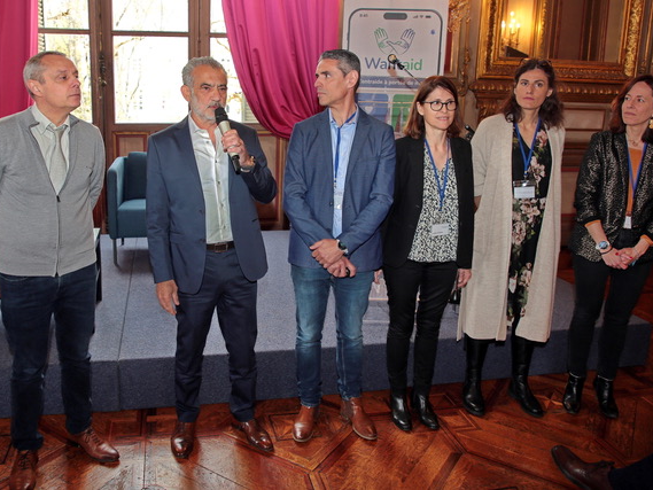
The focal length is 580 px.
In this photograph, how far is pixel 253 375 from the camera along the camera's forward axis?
242cm

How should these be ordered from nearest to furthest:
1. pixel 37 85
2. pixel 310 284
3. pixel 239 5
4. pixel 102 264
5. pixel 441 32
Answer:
pixel 37 85
pixel 310 284
pixel 441 32
pixel 102 264
pixel 239 5

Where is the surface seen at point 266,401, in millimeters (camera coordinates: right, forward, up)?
(-297, 2896, -778)

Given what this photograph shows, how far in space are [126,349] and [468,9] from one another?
4413mm

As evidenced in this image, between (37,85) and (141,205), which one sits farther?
(141,205)

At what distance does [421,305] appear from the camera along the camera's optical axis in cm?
255

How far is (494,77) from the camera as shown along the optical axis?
5582mm

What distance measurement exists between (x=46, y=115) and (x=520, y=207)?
1934mm

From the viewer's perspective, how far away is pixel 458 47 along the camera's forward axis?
555 cm

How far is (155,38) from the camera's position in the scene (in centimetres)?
543

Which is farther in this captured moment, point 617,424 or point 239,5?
point 239,5

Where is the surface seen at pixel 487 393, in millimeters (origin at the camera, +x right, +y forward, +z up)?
(841, 3053, -775)

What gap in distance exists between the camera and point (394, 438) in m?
2.59

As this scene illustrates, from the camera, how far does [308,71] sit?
17.7ft

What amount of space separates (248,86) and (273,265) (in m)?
1.92

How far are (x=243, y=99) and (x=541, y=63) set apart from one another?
3.71 metres

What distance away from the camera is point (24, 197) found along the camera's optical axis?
199cm

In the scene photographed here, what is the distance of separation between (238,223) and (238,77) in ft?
11.7

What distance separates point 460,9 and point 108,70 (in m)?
3.29

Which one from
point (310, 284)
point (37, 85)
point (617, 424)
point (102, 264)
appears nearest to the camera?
point (37, 85)

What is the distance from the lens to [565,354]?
3.28 meters

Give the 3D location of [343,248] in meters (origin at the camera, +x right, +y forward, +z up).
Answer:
(0.07, 2.26, -0.01)

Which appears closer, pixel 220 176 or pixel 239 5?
pixel 220 176
